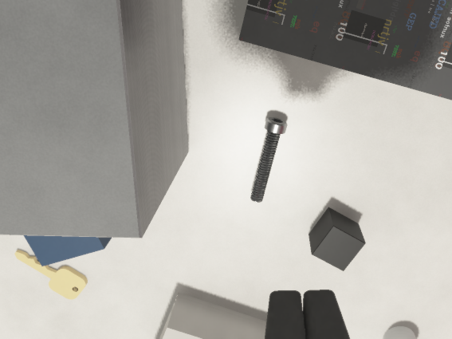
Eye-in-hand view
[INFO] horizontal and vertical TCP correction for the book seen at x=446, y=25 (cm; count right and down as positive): [7.7, -7.5]
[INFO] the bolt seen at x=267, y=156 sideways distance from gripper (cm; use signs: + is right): -1.0
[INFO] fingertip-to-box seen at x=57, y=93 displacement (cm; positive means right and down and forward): [-8.1, -6.0, 3.9]
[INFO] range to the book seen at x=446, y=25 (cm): 20.3
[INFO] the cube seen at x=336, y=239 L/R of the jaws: right
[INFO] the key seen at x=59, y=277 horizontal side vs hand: left
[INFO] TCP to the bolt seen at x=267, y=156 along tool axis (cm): 12.1
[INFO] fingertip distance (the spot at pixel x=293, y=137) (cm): 13.1
